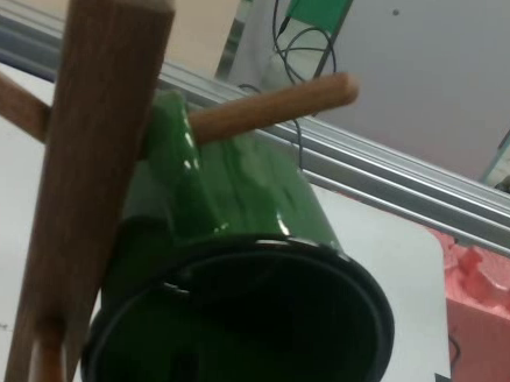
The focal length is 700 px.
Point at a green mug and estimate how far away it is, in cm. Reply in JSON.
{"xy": [274, 338], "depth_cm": 25.7}
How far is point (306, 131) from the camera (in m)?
0.887
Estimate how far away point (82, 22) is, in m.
0.156
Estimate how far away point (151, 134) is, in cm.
19.2
